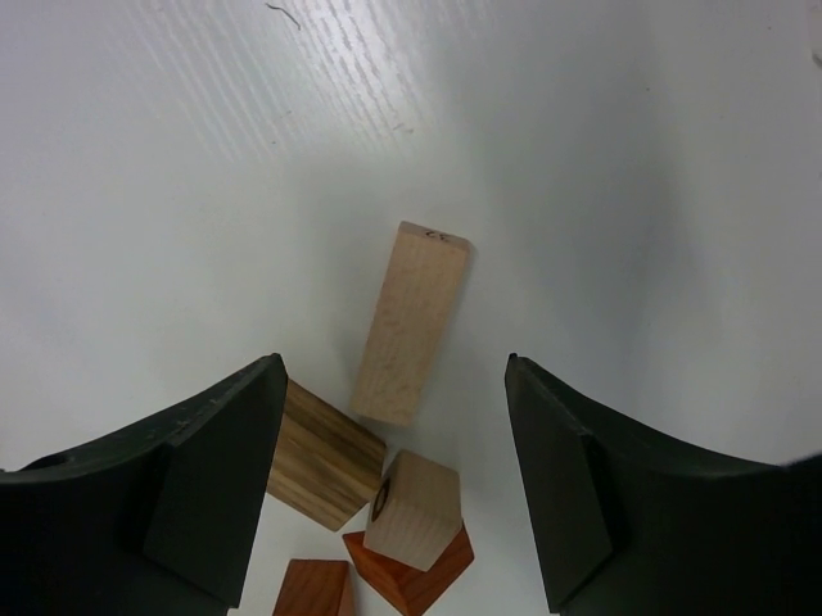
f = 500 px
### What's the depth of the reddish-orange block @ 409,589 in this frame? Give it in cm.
21.6

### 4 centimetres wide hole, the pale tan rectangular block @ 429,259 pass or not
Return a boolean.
true

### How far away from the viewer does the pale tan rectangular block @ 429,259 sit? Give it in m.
0.169

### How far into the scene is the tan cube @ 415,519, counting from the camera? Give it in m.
0.193

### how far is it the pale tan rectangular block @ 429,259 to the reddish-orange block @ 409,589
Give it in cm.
14.6

